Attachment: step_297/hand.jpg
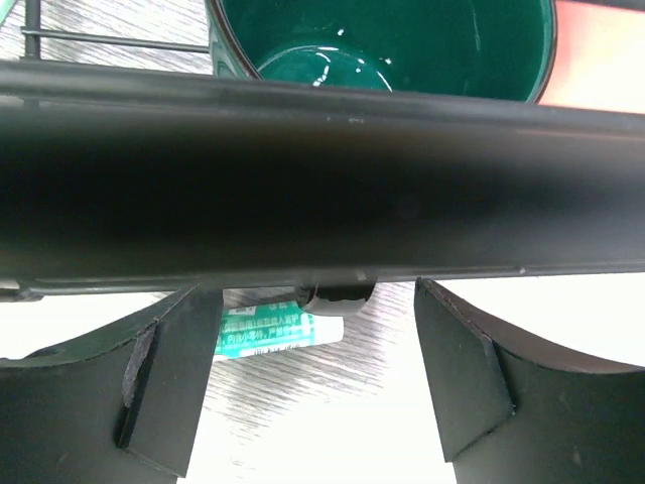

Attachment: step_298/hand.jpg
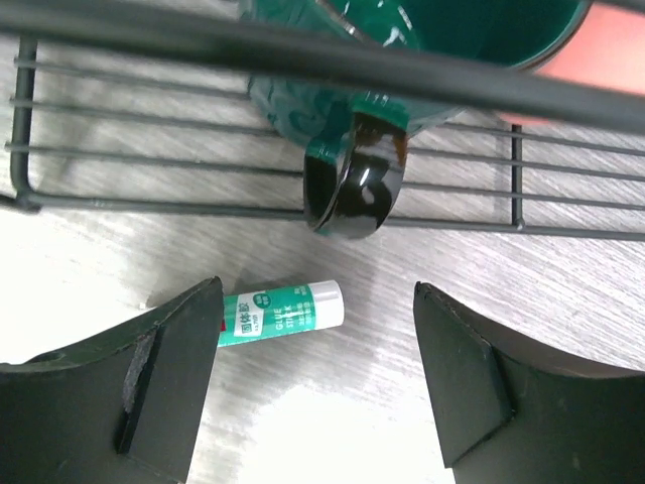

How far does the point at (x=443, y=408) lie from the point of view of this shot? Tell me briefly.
About 11.0 cm.
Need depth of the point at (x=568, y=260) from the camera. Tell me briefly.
21.7 cm.
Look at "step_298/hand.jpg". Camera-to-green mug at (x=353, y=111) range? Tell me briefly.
9.7 cm.
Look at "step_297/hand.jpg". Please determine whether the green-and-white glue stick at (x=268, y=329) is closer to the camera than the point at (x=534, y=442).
no
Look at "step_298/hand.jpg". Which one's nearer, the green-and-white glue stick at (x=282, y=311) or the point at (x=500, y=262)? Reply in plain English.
The green-and-white glue stick at (x=282, y=311), by the look of it.
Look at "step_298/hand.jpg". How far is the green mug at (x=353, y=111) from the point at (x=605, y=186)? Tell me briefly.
Around 19.7 cm, point to point.
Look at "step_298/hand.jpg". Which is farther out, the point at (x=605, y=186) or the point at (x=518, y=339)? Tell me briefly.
The point at (x=605, y=186) is deeper.
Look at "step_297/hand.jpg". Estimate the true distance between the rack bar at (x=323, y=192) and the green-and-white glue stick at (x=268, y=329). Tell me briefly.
Straight line: 9.2 cm.
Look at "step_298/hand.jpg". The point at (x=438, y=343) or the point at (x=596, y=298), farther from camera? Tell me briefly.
Probably the point at (x=596, y=298).
